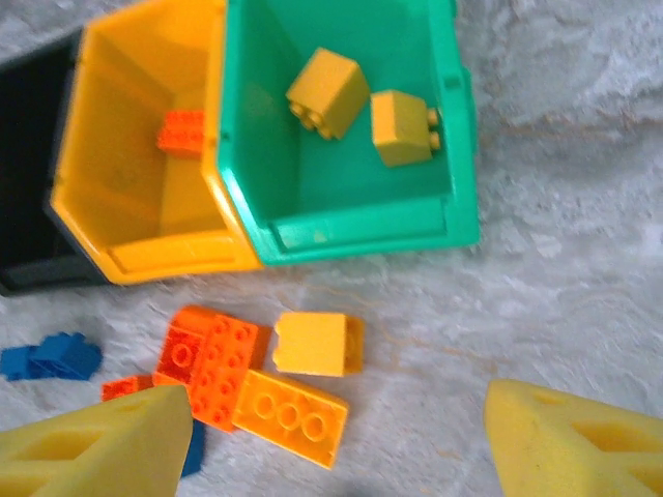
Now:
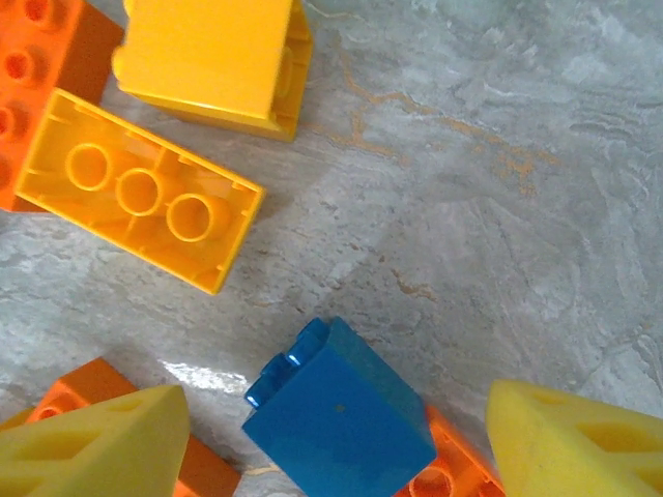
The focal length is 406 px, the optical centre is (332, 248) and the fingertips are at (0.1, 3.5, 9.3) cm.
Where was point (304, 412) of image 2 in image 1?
out of view
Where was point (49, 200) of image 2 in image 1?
[247, 425]
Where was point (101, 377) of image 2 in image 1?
out of view
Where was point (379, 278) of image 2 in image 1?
[424, 448]
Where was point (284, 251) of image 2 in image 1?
[367, 437]
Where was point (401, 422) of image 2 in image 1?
out of view
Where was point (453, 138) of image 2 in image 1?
[447, 358]
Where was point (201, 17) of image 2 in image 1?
[308, 333]
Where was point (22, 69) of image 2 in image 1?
[233, 363]
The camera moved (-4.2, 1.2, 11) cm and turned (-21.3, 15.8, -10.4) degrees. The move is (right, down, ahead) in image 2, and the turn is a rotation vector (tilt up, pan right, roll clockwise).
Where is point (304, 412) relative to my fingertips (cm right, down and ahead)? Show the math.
In image 1: out of view, so can't triangulate
Depth ≈ 10.6 cm
Right of the camera = (x − centre x) × depth / focal length = (304 − 332) × 10.6 / 406 = -0.7 cm
Down from the camera = (y − centre y) × depth / focal length = (412 − 248) × 10.6 / 406 = 4.3 cm
Offset = (right, down, depth) − fingertips = (-0.7, 4.3, 10.6) − (0.1, 3.5, 9.3) = (-0.8, 0.8, 1.3) cm
Would closing now pinch that exact spot? maybe
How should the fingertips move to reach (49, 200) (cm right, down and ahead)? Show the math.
In image 1: (247, 425)
Lens distortion: small
Corrected for the turn = (247, 425) rotated by (21.3, -15.8, 10.4) degrees = (113, 245)
Disparity in x = 113 − 49 = 64 px
Pixels from centre = 113 − 332 = -219 px
Depth = (focal length × move right − pixels from centre × move ahead) / disparity = (406 × (-4.2) − (-219) × 11) / 64 = (-1705.2 − (-2409)) / 64 = 703.8 / 64 = 11.0 cm
Right of the camera = (x − centre x) × depth / focal length = (49 − 332) × 11.0 / 406 = -7.7 cm
Down from the camera = (y − centre y) × depth / focal length = (200 − 248) × 11.0 / 406 = -1.3 cm
Offset = (right, down, depth) − fingertips = (-7.7, -1.3, 11.0) − (0.1, 3.5, 9.3) = (-7.8, -4.8, 1.7) cm
Would closing now pinch that exact spot? no
